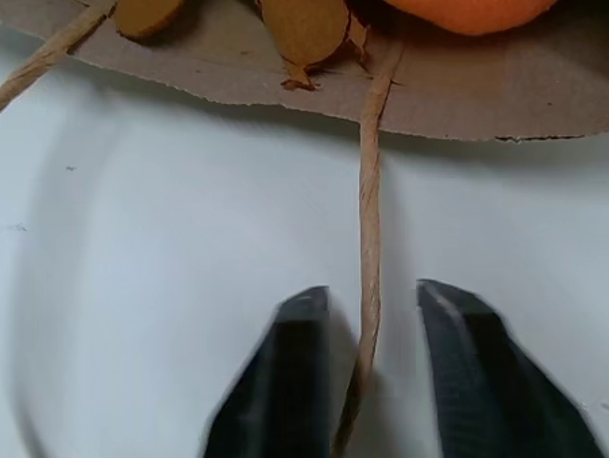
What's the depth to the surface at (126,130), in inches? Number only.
5
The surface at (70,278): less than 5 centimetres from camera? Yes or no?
no
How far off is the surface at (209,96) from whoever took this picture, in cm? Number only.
12
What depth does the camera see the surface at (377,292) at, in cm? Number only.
11
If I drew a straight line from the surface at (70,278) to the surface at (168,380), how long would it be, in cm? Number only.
3
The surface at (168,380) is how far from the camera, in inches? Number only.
4
